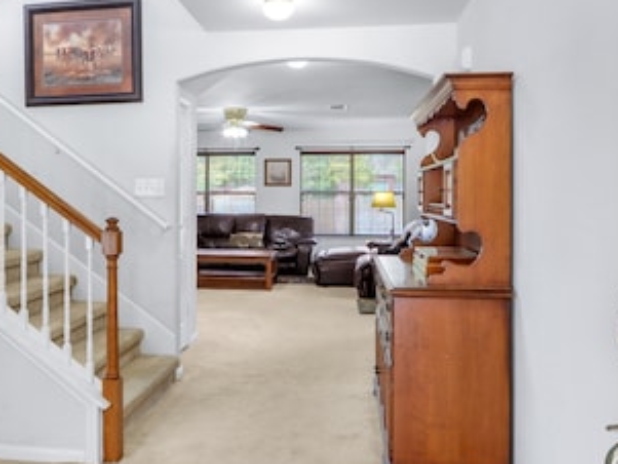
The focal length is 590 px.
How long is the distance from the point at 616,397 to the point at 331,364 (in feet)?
9.97

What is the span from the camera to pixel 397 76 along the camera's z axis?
5.76m

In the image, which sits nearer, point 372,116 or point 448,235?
point 448,235

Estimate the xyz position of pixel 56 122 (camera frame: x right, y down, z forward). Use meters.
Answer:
(-1.84, -0.80, 4.14)

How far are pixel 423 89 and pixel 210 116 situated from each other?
336cm

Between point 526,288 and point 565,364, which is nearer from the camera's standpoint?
point 565,364

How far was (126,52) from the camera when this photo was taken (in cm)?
404

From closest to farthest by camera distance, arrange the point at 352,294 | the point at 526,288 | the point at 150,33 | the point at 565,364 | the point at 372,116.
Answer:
the point at 565,364 < the point at 526,288 < the point at 150,33 < the point at 352,294 < the point at 372,116

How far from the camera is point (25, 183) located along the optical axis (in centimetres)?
278

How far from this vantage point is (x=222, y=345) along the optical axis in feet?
16.1

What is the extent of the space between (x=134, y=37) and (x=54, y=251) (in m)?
1.62

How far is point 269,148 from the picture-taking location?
9.62m

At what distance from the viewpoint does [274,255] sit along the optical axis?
776 centimetres

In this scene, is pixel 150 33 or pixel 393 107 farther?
pixel 393 107

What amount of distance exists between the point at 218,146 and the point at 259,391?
21.2 feet

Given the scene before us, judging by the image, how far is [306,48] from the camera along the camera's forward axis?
3864mm

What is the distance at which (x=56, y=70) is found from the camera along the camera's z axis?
161 inches

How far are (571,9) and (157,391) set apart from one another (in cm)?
302

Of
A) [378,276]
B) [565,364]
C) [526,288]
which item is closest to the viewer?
[565,364]

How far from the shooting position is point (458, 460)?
253 centimetres

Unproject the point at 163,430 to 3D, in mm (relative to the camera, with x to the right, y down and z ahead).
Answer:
(-797, 1061, 3211)

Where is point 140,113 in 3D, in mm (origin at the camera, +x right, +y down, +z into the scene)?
(-1202, -841, 4076)

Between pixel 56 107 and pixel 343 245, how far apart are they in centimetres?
596
